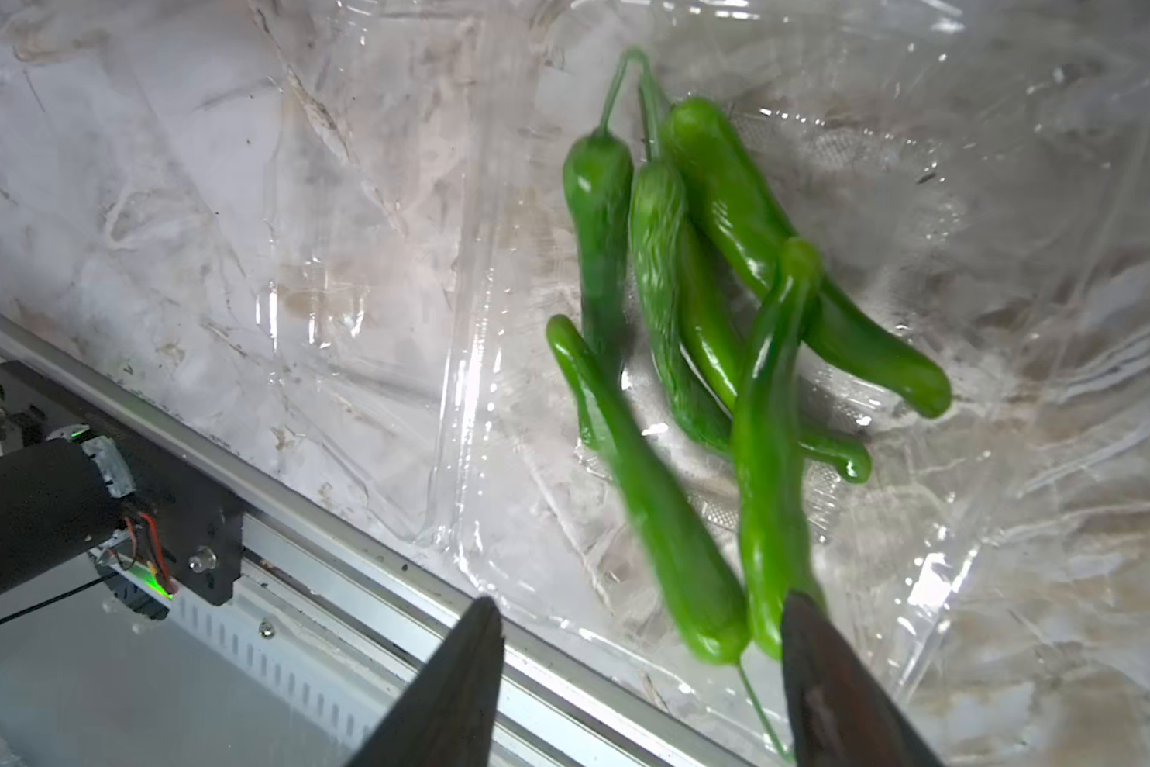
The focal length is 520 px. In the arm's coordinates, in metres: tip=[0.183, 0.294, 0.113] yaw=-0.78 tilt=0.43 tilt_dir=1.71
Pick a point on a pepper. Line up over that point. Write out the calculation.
Pepper: pixel (763, 434)
Where the gripper would land: (726, 454)
Offset right in the picture ≈ 0.014 m
Offset up in the picture ≈ 0.018 m
Picture right, in the arm's axes = (cos(yaw), sin(yaw)) = (cos(-0.78), sin(-0.78)) = (0.711, -0.703)
Picture up, in the arm's axes = (-sin(yaw), cos(yaw)) = (0.703, 0.711)
Move = offset right * picture right + offset up * picture up = 0.014 * (0.711, -0.703) + 0.018 * (0.703, 0.711) = (0.023, 0.003) m
Target = tip + move = (0.183, 0.294) + (0.023, 0.003) = (0.206, 0.297) m
Distance to move = sqrt(0.023^2 + 0.003^2) = 0.023 m
Lined up to begin with (within 0.02 m)? 0.023 >= 0.02, so no
